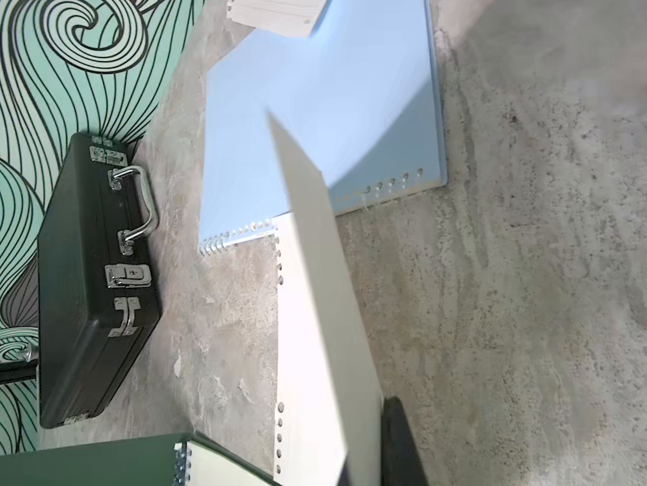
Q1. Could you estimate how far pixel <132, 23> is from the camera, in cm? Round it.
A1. Around 46 cm.

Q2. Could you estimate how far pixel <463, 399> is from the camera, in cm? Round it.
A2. Around 17 cm.

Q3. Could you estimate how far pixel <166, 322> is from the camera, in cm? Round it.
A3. Around 41 cm.

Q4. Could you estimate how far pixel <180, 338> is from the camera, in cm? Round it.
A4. Around 38 cm.

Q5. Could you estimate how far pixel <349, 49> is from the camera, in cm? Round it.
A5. Around 24 cm.

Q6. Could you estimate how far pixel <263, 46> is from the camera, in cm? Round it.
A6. Around 32 cm.

